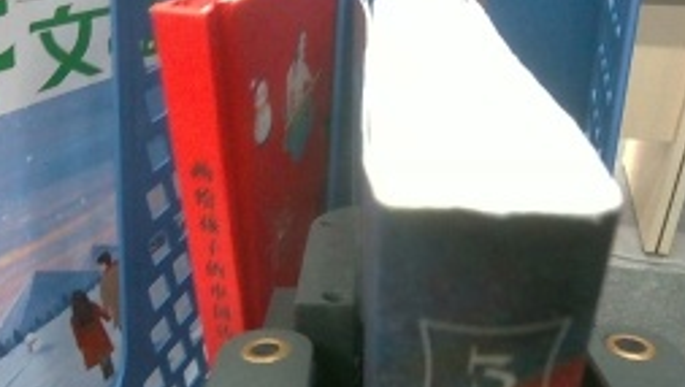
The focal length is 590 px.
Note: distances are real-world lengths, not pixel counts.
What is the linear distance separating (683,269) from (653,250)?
88 millimetres

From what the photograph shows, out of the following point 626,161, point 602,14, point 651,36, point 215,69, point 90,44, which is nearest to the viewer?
point 215,69

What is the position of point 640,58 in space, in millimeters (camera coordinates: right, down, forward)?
(672, -305, 1311)

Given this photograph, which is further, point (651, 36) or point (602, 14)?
point (651, 36)

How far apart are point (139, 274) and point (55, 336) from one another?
6.7cm

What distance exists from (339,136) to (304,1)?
2.02 inches

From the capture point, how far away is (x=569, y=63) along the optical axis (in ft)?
0.83

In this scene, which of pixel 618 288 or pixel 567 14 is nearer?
pixel 567 14

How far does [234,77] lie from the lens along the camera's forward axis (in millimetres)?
111

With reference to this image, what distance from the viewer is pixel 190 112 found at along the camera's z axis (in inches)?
4.29

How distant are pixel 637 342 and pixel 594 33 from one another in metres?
0.21

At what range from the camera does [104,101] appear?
268mm

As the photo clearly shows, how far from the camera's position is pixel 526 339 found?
56mm

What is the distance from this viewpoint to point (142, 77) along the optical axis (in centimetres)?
22.3

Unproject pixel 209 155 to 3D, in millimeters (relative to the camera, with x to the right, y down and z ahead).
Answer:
(-25, -7, 112)

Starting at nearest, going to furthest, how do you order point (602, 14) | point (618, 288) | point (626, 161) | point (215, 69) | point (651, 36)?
point (215, 69) < point (602, 14) < point (651, 36) < point (618, 288) < point (626, 161)

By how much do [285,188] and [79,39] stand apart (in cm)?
15.3

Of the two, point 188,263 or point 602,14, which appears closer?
point 602,14

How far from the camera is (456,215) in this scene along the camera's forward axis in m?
0.05

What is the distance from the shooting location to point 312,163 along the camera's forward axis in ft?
0.56

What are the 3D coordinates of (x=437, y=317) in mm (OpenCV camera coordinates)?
(9, 12, 55)

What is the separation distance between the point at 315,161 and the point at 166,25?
77 millimetres

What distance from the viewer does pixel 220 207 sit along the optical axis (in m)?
0.12
